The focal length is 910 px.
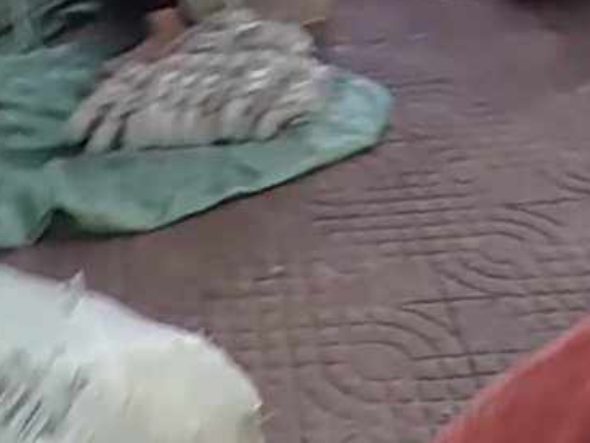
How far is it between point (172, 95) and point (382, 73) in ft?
1.468

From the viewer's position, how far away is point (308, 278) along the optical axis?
4.757 feet

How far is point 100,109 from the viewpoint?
163.2 centimetres

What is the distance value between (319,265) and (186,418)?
0.710m

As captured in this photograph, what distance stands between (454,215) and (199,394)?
32.89 inches

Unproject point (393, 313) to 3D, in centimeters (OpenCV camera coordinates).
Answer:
(14.6, 13.8, 138.0)

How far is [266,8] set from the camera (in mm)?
1731

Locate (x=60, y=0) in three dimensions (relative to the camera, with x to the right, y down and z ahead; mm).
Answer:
(-537, -505, 2052)

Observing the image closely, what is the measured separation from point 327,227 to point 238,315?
26.4cm

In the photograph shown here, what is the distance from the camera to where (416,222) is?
1.579m

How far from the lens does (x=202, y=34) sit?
1695 millimetres

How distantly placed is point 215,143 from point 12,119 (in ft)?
1.273

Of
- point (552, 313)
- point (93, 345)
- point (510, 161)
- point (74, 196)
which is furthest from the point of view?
point (510, 161)

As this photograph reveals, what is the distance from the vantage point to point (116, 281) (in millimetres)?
1400

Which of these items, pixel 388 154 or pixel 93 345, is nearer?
pixel 93 345

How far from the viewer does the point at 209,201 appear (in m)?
1.630

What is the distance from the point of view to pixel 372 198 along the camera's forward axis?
163.8 centimetres

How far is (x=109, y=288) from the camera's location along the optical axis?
140.3cm

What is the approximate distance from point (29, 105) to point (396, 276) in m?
0.801

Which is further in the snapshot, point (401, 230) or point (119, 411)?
point (401, 230)

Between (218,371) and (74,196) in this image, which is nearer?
(218,371)

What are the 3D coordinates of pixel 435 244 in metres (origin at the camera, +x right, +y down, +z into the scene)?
(0.227, 0.038, 1.520)

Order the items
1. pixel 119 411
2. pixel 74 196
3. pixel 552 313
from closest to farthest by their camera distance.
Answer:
pixel 119 411
pixel 552 313
pixel 74 196
